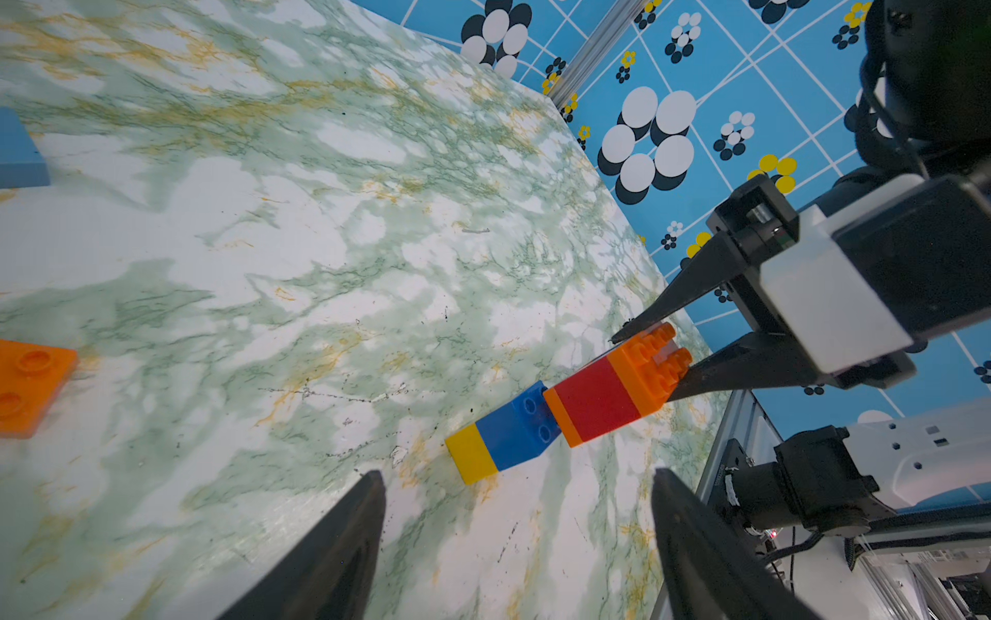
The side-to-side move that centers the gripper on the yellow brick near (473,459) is 25 mm left.
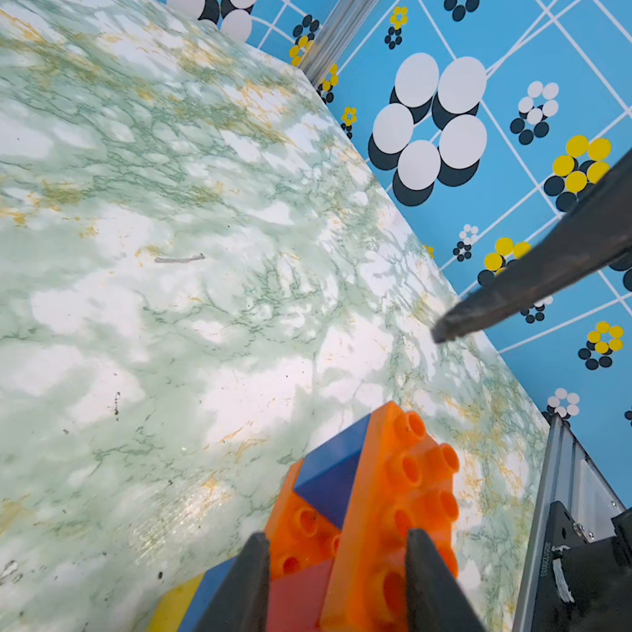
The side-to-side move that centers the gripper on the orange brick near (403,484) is 20 mm right.
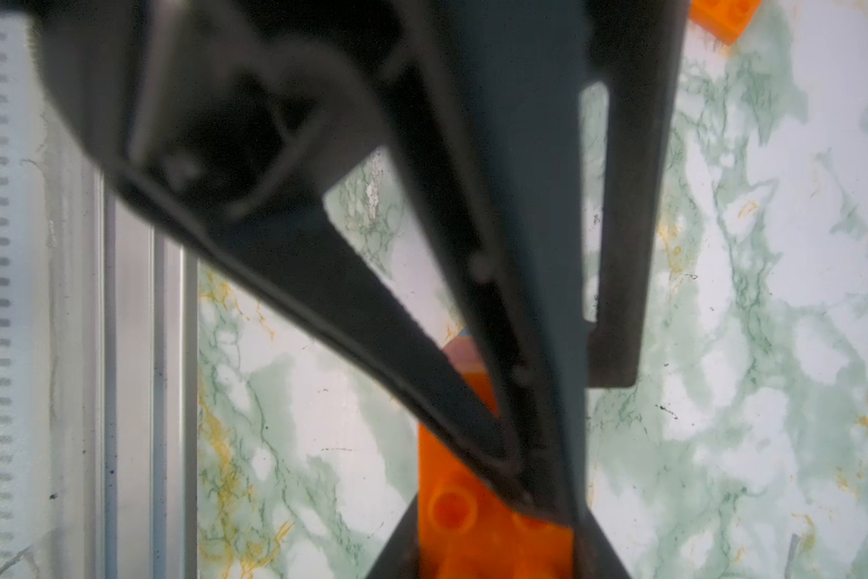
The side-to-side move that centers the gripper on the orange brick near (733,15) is 125 mm right.
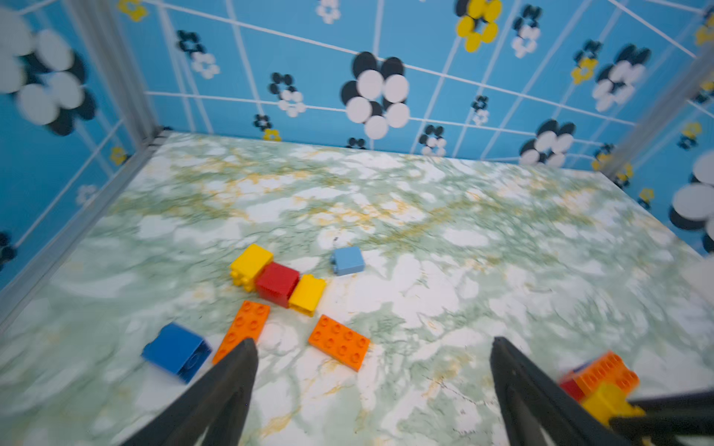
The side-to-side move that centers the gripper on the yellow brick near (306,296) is 76 mm left.
